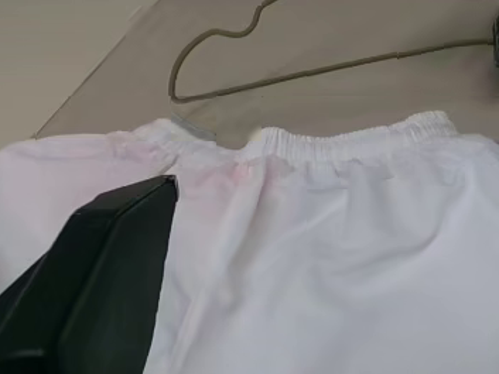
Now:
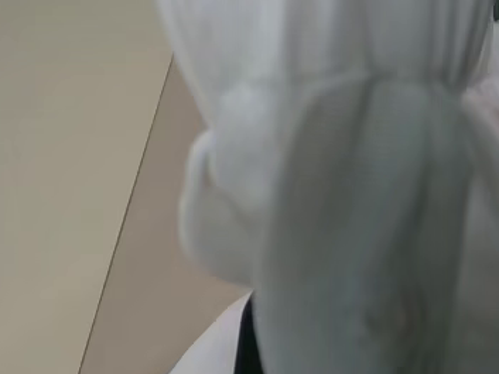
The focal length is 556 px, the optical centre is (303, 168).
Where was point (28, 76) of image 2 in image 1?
out of view
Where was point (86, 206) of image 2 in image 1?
out of view
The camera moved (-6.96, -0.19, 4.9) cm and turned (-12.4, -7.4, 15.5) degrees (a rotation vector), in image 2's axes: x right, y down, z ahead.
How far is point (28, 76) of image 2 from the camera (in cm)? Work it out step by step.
In image 1: out of view, so can't triangulate
Estimated depth: about 51.1 cm
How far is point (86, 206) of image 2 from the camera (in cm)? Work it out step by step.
In image 1: out of view, so can't triangulate
Estimated depth: about 36.6 cm
